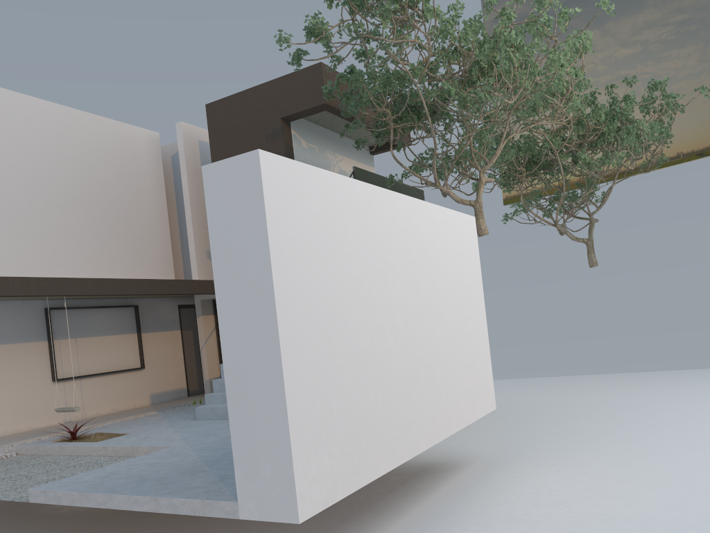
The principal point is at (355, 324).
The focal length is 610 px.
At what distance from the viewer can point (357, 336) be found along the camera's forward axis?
15.4 ft

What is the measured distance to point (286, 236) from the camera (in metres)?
4.00

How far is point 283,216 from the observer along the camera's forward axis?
3998 millimetres

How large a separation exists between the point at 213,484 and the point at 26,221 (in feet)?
26.2

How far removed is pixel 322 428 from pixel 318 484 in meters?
0.37

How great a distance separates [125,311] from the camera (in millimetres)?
12121

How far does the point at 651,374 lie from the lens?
45.9 ft

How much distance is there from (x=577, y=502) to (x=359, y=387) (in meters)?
2.53

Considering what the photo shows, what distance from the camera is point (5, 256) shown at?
10.1 m

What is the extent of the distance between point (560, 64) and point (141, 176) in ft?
28.1

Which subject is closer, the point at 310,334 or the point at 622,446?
the point at 310,334

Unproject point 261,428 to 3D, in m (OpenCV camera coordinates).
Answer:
(-0.60, 0.67, 3.94)

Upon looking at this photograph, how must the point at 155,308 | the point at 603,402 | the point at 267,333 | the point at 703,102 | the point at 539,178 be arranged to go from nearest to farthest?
the point at 267,333, the point at 603,402, the point at 155,308, the point at 539,178, the point at 703,102

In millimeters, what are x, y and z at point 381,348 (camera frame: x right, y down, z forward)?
(219, 199, 5011)

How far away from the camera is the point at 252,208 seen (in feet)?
12.7

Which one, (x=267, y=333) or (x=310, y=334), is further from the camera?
(x=310, y=334)

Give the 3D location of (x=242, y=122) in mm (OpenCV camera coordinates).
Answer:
(-2142, -3835, 11637)

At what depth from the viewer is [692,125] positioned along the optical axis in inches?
688

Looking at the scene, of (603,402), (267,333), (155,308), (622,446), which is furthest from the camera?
(155,308)

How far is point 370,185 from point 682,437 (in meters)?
5.37

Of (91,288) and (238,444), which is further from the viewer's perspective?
(91,288)

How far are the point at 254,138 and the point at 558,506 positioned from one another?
871cm

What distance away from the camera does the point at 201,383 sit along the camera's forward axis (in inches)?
544
